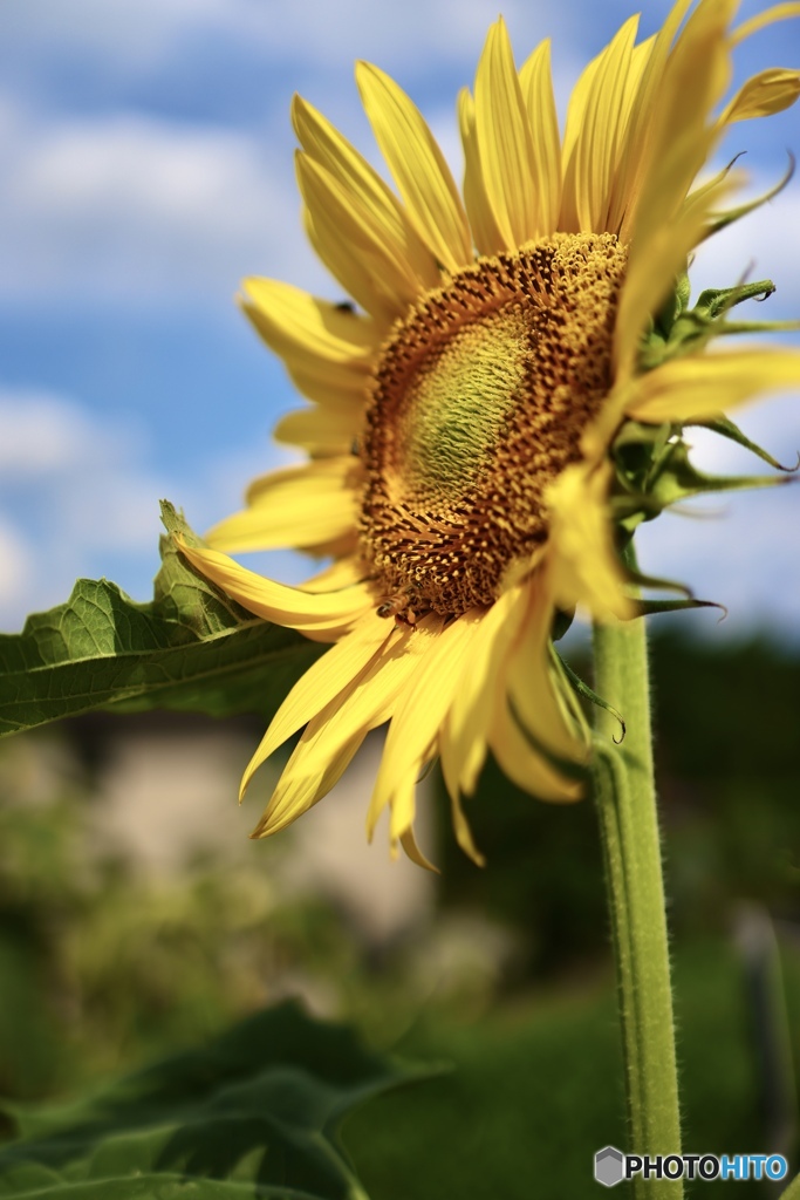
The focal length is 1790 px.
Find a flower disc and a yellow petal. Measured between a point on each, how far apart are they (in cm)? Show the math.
Flower disc: at (484, 416), depth ≈ 50.2 cm
Yellow petal: at (506, 142), depth ≈ 50.8 cm
Difference in the image plane ≈ 7.9 cm
Depth difference = 50.8 - 50.2 = 0.6 cm
Distance = √(difference in the image plane² + depth difference²) = √(7.9² + 0.6²) = 7.9 cm
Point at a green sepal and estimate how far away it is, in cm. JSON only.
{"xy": [670, 470], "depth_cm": 42.6}
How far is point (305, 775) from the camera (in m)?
0.457
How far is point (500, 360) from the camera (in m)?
0.509
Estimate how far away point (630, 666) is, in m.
0.475
